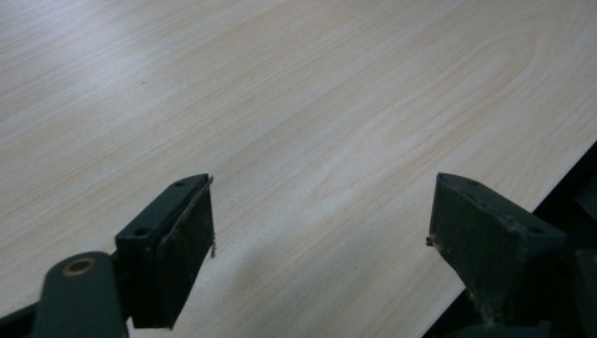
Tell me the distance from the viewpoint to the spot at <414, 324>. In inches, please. That's 4.5 inches.
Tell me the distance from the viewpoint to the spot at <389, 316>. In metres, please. It's about 0.117 metres away.
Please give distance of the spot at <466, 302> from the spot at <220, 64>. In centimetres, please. Straight line: 17.4 centimetres.
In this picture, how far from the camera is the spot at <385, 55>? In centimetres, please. 18.5 centimetres.
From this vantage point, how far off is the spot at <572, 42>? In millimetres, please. It's 188 millimetres away.
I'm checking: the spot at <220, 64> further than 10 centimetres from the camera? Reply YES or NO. YES
